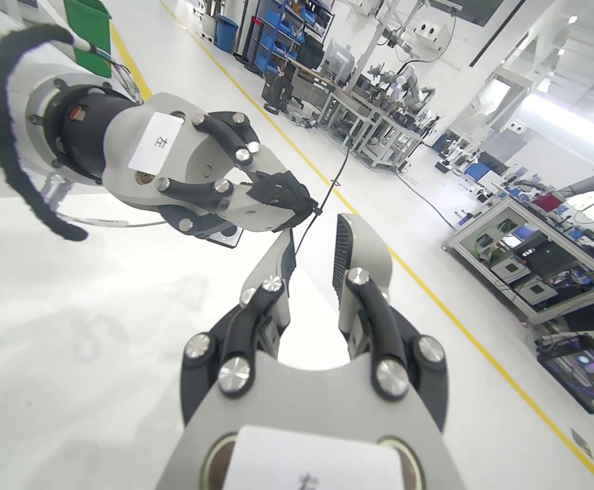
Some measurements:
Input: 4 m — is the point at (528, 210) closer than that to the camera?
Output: Yep
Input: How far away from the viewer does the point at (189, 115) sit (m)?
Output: ~0.128 m
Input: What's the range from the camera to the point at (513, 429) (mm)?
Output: ~1329 mm
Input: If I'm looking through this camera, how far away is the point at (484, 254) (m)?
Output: ~2.607 m
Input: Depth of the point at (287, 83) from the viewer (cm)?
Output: ~344.5 cm
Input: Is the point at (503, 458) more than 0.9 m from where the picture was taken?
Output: Yep
